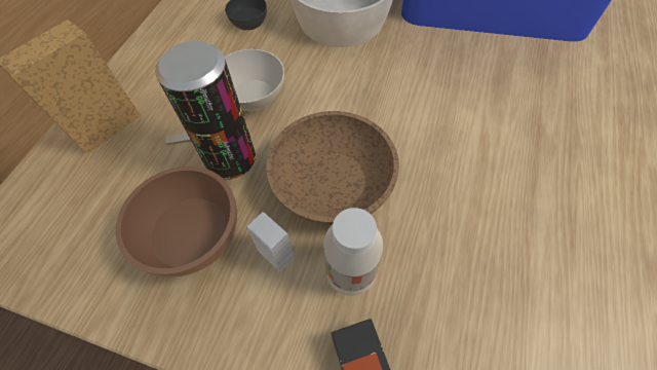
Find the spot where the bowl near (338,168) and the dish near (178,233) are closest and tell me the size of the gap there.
33 mm.
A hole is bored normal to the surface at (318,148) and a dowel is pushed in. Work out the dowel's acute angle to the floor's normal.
35 deg.
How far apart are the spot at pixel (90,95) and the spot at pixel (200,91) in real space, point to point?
171 mm.
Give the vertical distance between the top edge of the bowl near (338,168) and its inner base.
33 mm.
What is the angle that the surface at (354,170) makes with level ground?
0 deg.
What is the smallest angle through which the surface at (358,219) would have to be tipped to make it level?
0 deg.
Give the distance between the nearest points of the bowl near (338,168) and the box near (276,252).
22 mm.
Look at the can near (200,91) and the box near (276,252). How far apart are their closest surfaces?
76 mm.
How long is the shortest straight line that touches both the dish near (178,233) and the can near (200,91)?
9 mm.
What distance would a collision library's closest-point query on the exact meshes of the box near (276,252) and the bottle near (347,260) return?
30 mm.
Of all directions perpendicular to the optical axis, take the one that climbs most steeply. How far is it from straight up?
60 deg.
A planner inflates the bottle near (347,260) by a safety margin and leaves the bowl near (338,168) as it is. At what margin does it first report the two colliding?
10 mm.
